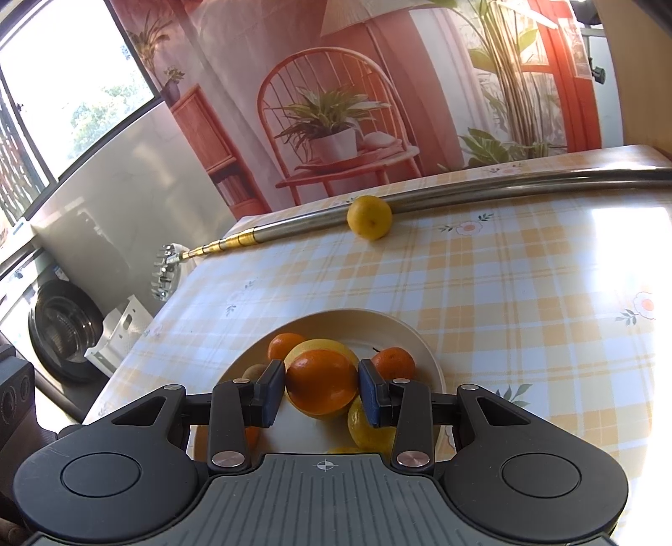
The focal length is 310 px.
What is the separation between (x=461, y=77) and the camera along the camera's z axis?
53.3cm

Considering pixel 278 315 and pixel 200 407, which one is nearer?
pixel 200 407

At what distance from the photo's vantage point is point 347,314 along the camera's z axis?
0.867ft

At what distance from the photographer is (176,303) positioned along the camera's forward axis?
0.519 meters

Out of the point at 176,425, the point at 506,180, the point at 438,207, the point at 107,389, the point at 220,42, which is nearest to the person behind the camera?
the point at 176,425

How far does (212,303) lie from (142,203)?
3.501 ft

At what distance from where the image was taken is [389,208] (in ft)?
1.208

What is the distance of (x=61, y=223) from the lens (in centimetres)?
107.7

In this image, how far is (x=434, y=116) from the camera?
0.639 metres

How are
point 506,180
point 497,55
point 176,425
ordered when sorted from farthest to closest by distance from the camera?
point 497,55 > point 506,180 > point 176,425

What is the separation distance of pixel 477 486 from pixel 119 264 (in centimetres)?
158.0

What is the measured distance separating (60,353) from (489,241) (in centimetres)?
169.5

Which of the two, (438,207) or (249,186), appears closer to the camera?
(438,207)

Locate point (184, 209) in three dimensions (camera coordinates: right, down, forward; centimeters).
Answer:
(-62.0, -37.8, 128.2)

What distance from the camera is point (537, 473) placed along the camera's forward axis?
4.5 cm

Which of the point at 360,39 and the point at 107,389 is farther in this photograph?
the point at 360,39

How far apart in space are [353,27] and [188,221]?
3.521ft

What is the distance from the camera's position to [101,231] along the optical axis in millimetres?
1174

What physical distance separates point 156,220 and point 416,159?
1.120 metres

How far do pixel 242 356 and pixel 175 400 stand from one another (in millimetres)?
206

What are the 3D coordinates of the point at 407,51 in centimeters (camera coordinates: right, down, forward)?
(19.2, -55.0, 53.9)

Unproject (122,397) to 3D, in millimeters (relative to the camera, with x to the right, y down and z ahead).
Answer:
(-289, 149, 369)

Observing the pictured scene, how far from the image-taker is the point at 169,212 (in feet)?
4.146
